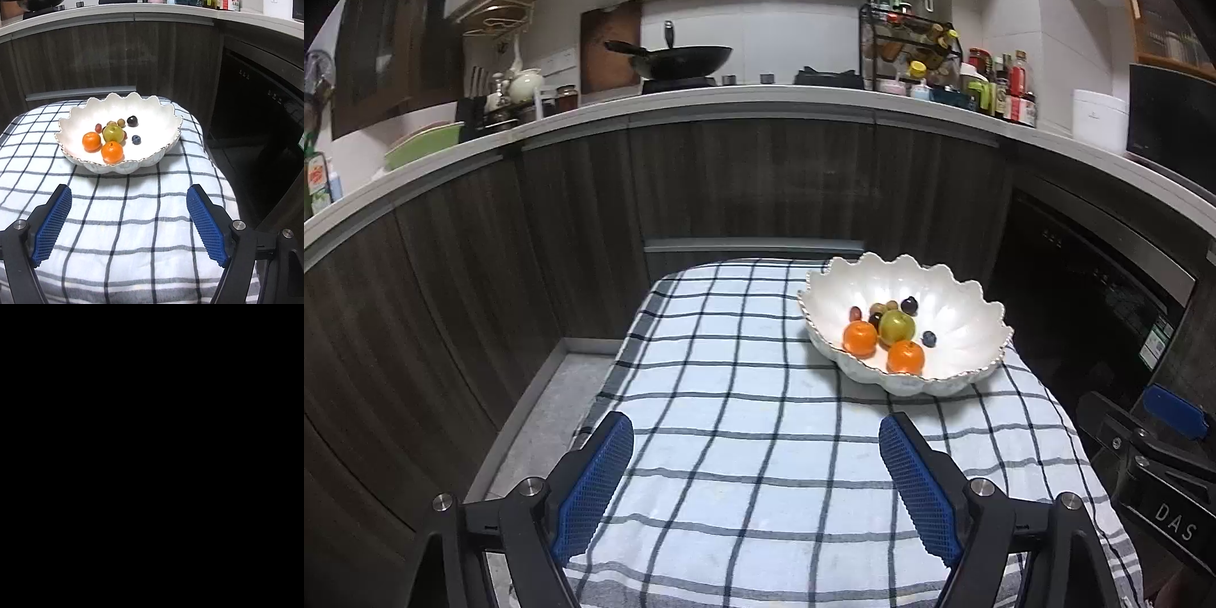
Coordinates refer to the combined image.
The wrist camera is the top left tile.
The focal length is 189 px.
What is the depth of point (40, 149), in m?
0.446
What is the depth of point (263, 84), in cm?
47.5
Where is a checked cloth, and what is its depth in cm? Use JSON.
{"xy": [127, 215], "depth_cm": 29.5}
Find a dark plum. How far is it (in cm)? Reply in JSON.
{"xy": [132, 120], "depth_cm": 49.3}
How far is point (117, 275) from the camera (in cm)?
20.6
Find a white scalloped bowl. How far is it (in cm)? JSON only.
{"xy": [151, 120], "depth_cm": 49.2}
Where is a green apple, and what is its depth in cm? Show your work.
Location: (113, 132)
Edges: (102, 133), (123, 133)
Apparent size = 123 - 102 = 21 px
Real size ~ 4.6 cm
Distance from the camera = focal length * real size / apparent size = 189 * 4.6 / 21 = 41.4 cm
